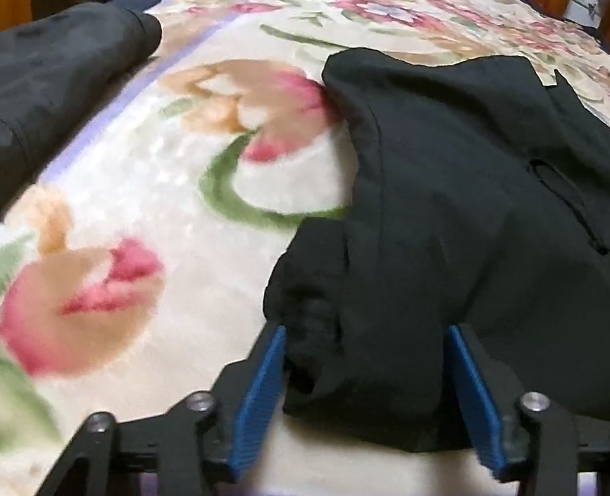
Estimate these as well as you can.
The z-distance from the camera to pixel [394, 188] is 14 centimeters.
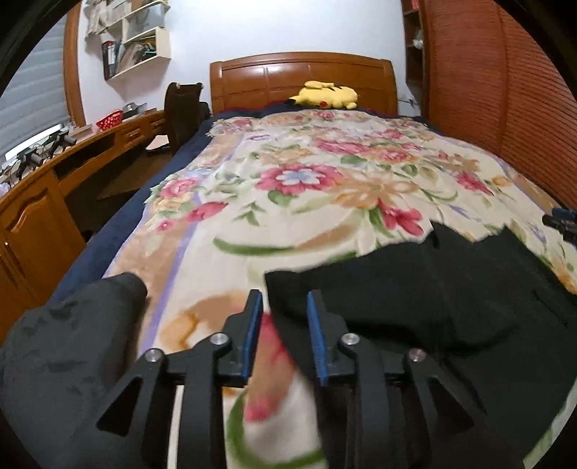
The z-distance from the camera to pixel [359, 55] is 122 centimeters.
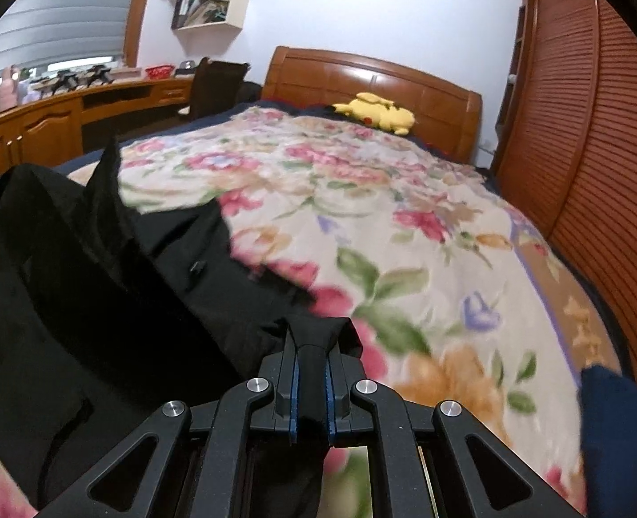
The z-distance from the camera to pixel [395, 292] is 34 centimeters.
